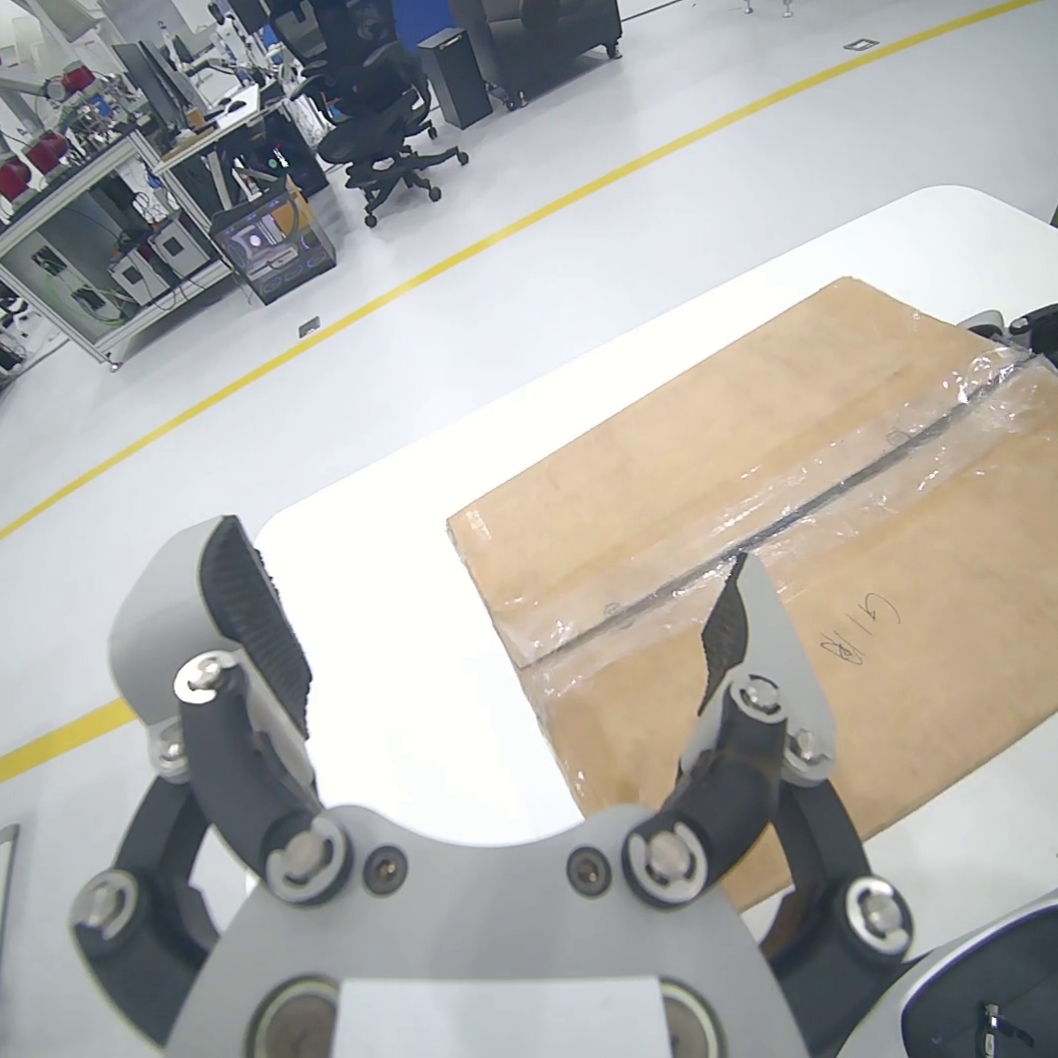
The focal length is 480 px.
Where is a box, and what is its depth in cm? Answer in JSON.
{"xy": [948, 519], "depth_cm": 20.6}
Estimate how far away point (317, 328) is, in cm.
221.5
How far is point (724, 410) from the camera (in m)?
0.279
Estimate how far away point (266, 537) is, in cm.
62.8
